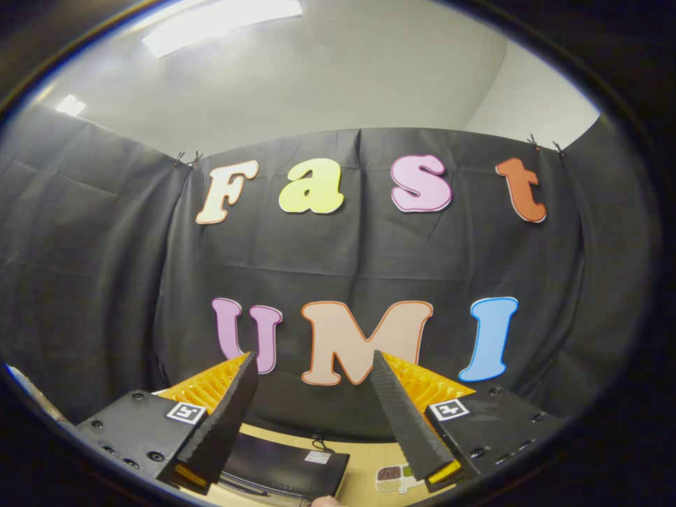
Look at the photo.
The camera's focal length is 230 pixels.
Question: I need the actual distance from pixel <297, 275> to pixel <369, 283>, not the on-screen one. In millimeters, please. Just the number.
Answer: 209

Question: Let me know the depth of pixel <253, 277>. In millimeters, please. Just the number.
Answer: 696

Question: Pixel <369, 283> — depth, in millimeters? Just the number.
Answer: 614

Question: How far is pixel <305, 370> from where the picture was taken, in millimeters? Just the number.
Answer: 603

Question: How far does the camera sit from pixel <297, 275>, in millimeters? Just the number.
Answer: 663

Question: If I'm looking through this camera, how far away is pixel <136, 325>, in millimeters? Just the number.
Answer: 627

